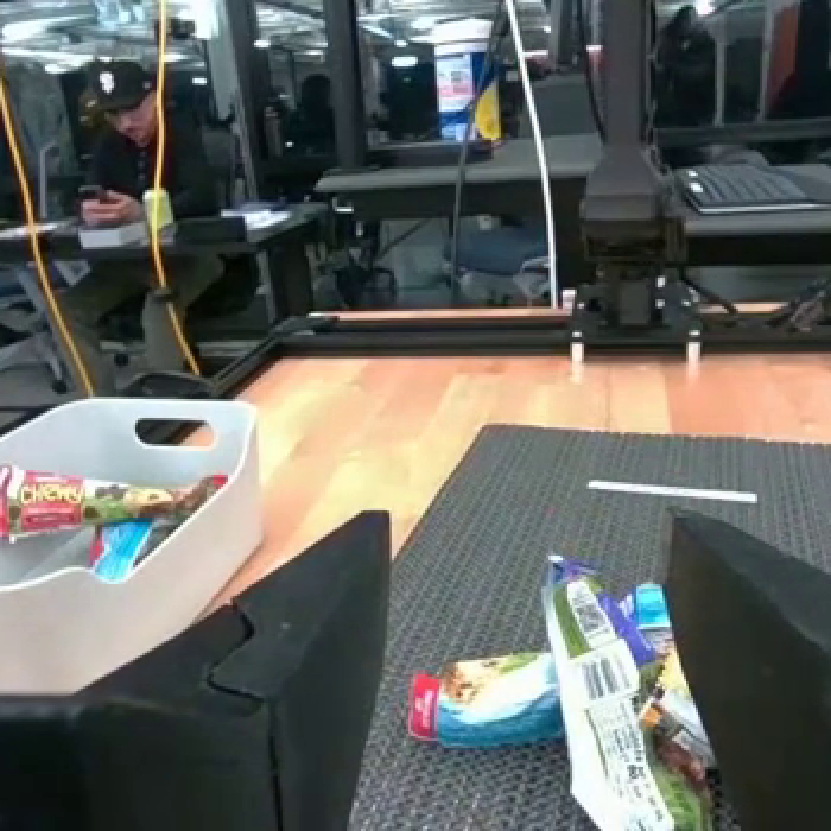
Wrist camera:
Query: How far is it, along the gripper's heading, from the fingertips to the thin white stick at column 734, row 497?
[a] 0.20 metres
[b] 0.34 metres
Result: [b]
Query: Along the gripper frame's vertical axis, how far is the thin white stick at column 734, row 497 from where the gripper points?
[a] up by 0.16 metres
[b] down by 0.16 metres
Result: [b]
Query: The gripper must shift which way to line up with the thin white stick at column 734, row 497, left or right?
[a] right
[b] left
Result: [a]
